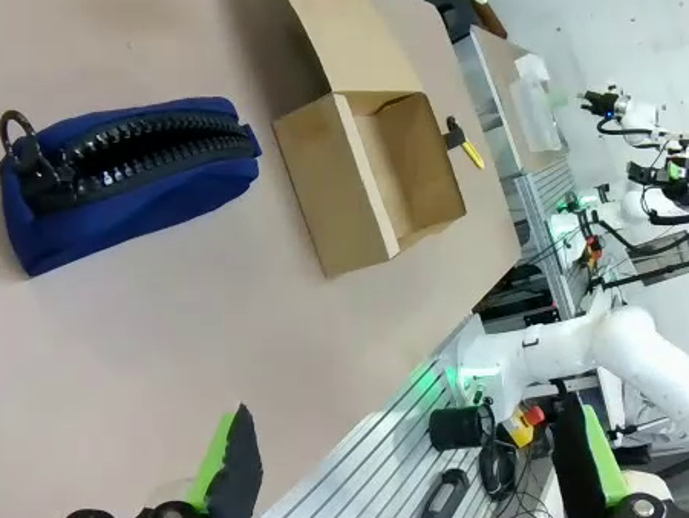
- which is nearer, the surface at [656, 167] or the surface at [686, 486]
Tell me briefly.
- The closer one is the surface at [656, 167].
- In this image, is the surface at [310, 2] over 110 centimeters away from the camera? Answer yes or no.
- no
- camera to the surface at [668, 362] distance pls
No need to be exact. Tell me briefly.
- Roughly 86 centimeters from the viewpoint.
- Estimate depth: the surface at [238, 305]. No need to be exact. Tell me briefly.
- 49 centimeters from the camera.
